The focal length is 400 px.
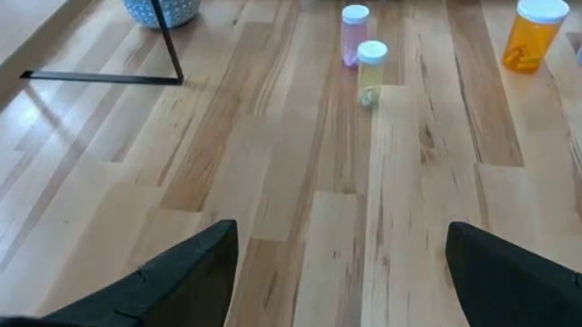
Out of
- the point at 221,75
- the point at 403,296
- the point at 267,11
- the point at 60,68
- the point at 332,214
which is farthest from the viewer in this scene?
the point at 267,11

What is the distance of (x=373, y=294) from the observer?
266mm

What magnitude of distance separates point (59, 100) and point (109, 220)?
18.7 cm

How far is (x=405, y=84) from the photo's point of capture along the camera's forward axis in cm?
40.7

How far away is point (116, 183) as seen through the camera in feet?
1.154

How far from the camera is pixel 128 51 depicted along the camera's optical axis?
490mm

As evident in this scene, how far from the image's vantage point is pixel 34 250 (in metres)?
0.314

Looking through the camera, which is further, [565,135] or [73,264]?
[565,135]

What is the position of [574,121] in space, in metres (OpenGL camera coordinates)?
(0.264, 0.040, -0.353)

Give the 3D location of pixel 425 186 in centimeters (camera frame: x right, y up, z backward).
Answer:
(11.1, -1.9, -32.1)

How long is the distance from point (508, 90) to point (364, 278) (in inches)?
10.06

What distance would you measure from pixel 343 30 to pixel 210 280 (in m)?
0.365

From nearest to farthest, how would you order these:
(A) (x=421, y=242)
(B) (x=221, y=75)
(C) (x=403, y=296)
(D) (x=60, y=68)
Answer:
(C) (x=403, y=296) → (A) (x=421, y=242) → (B) (x=221, y=75) → (D) (x=60, y=68)

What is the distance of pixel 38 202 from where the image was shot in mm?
346

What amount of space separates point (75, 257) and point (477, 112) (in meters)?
0.367

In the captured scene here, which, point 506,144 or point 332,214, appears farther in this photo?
point 506,144

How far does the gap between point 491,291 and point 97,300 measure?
77 millimetres

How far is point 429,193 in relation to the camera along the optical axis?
1.035 feet

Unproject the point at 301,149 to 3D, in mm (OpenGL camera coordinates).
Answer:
(10, 13, -360)

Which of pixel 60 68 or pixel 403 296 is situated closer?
pixel 403 296

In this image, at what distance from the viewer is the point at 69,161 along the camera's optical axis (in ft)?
1.230

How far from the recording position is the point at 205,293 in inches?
3.18

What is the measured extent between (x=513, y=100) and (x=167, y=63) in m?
0.374
